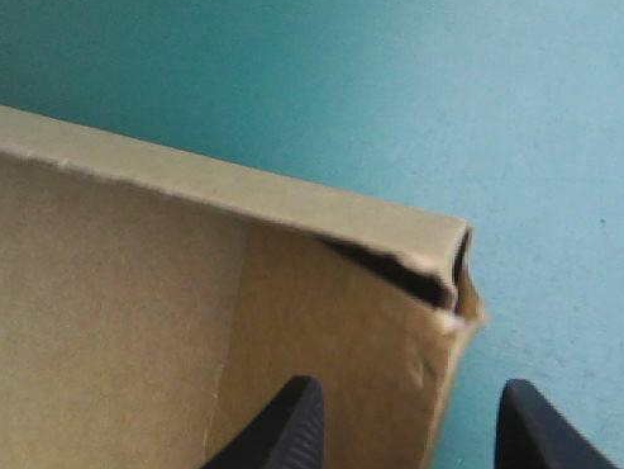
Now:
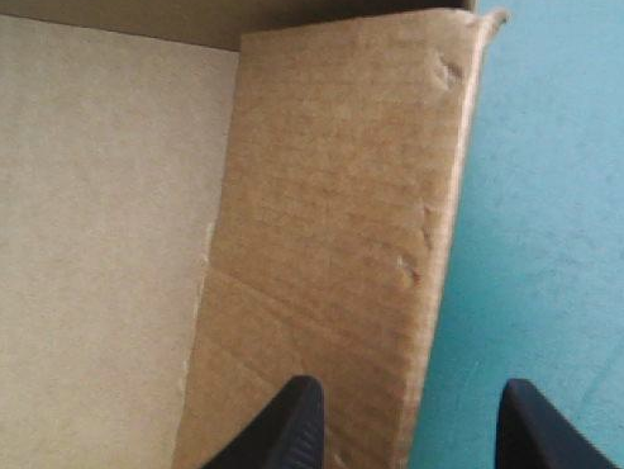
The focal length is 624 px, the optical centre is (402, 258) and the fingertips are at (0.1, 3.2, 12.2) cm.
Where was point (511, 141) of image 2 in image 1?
[498, 272]
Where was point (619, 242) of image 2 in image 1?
[584, 362]
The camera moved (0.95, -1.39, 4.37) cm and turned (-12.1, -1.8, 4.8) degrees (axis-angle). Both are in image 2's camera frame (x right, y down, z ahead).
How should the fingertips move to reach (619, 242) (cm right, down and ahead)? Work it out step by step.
Match in image 1: (584, 362)
Lens distortion: small
With the camera's turn undone = (584, 362) rotated by (12.1, 1.8, -4.8) degrees = (606, 213)
Parallax in y = 213 - 242 = -29 px
Pixels from centre = 213 - 258 = -45 px
Depth = (focal length * move down - pixels from centre * move ahead) / parallax = (624 * (-1.39) - (-45) * 4.37) / (-29) = (-867.36 - (-196.65)) / (-29) = -670.71 / (-29) = 23.1 cm
Right of the camera = (x - centre x) * depth / focal length = (619 - 402) * 23.1 / 624 = 8.0 cm
Down from the camera = (y - centre y) * depth / focal length = (242 - 258) * 23.1 / 624 = -0.6 cm
From the fingertips = (right, down, depth) - fingertips = (8.0, -0.6, 23.1) - (0.1, 3.2, 12.2) = (7.9, -3.8, 10.9) cm
If I closed now, would that point be between the fingertips? no
